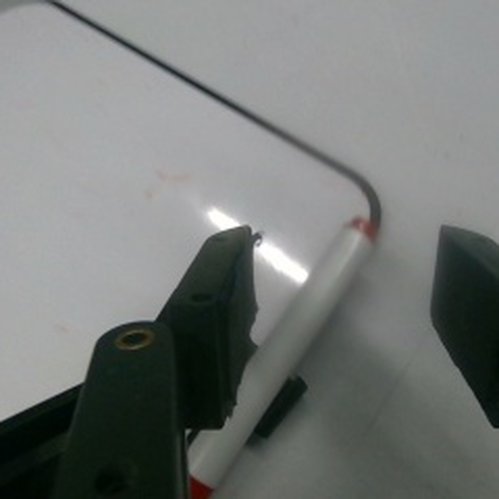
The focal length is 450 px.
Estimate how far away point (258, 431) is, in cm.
11.4
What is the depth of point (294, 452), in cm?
11.3
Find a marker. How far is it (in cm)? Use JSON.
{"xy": [217, 448], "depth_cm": 10.8}
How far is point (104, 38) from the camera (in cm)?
19.8
